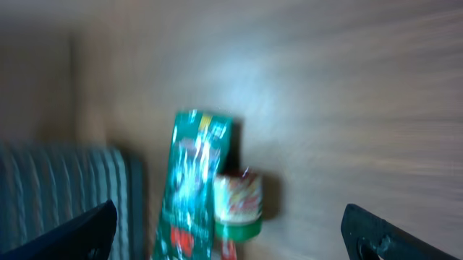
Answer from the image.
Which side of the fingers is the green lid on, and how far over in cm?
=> right 0.7 centimetres
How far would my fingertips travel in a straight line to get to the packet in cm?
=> about 29.0 centimetres
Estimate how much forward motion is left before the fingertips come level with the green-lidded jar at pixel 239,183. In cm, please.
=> about 17.5 centimetres
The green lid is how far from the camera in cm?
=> about 30.8 centimetres
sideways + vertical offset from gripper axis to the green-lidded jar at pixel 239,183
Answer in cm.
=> right 1.1 centimetres, then down 11.9 centimetres
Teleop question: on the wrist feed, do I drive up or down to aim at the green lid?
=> down
